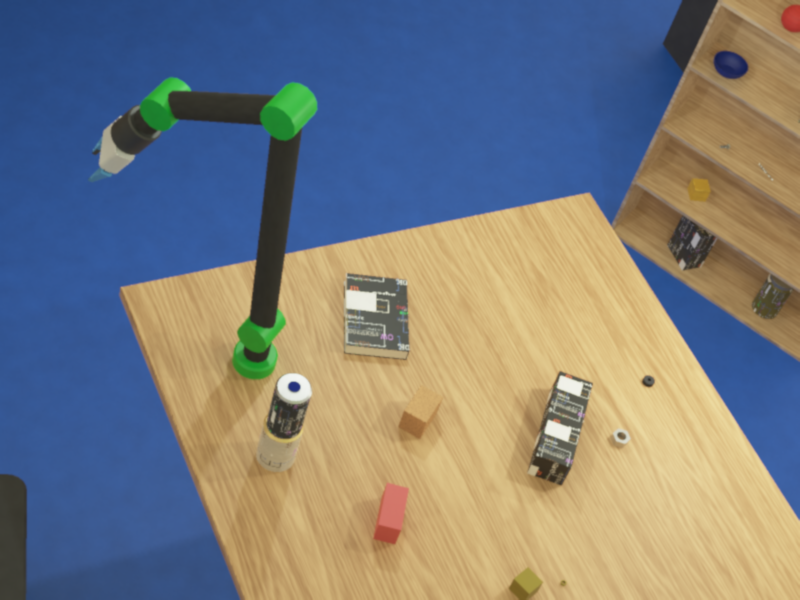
- Tell me how far into the scene the box at (560, 428) sits, measured from the camera. In feet, please. Reply in plain English.
- About 9.5 ft from the camera.
- How far off is the spot at pixel (85, 149) from whoever took this picture, in feet? Reply in plain English.
- It's roughly 14.3 ft from the lens.
- What's farther from the viewpoint: the spot at pixel (478, 545) or the spot at pixel (779, 211)? Reply in plain English.
- The spot at pixel (779, 211) is farther.
